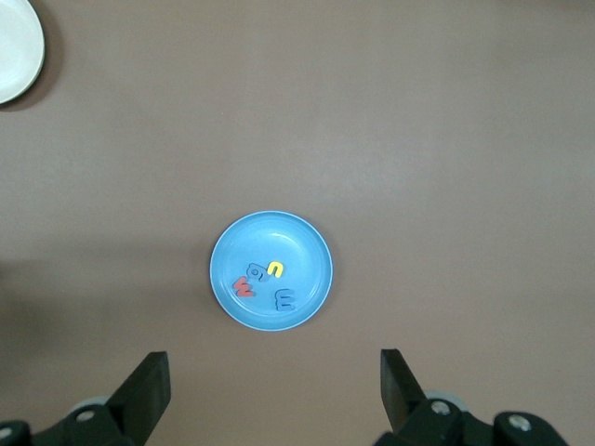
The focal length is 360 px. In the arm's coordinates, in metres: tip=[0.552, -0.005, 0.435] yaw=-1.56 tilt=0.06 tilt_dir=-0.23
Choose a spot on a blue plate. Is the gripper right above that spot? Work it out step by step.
Blue plate: at (297, 247)
Spot straight below the gripper: (286, 245)
Error right in the picture ≈ 0.018 m
Error up in the picture ≈ -0.003 m
Picture right, in the arm's axes = (cos(yaw), sin(yaw)) = (cos(-1.56), sin(-1.56)) = (0.011, -1.000)
Picture up, in the arm's axes = (-sin(yaw), cos(yaw)) = (1.000, 0.011)
Move = error right * picture right + error up * picture up = 0.018 * (0.011, -1.000) + (-0.003) * (1.000, 0.011) = (-0.003, -0.018) m
Target = tip + move = (0.552, -0.005) + (-0.003, -0.018) = (0.549, -0.023) m
Distance to move = sqrt((-0.003)^2 + (-0.018)^2) = 0.018 m
Lined up (within 0.02 m)? 0.018 < 0.02, so yes
